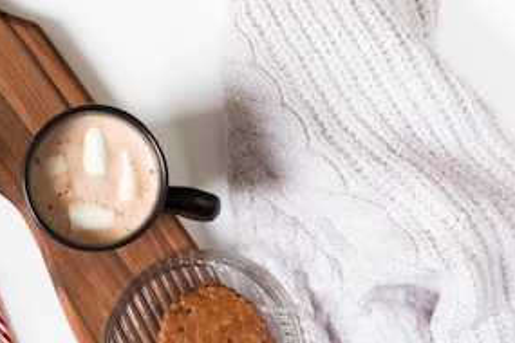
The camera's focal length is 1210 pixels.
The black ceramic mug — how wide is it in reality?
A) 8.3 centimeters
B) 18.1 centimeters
A)
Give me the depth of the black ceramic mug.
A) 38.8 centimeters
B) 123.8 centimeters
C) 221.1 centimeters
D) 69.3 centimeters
D)
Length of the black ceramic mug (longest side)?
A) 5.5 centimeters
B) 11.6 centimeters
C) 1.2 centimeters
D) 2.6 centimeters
B)
